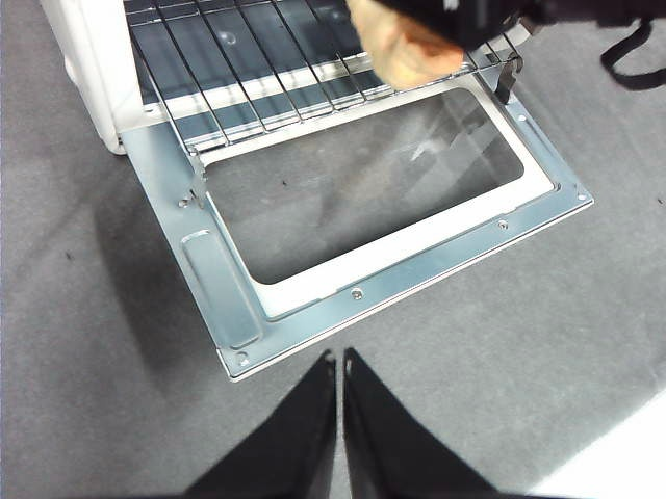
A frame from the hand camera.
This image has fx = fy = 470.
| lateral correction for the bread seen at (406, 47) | right |
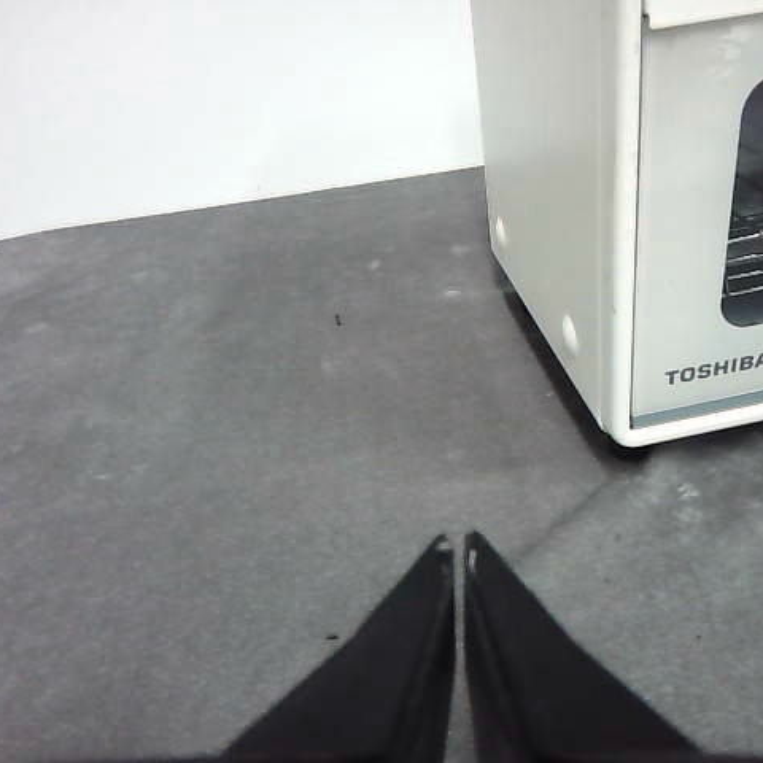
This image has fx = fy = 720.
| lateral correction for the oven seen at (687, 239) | right |
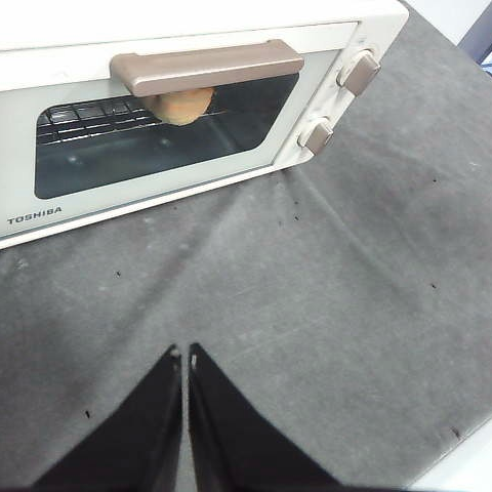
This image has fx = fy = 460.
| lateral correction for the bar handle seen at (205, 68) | right |
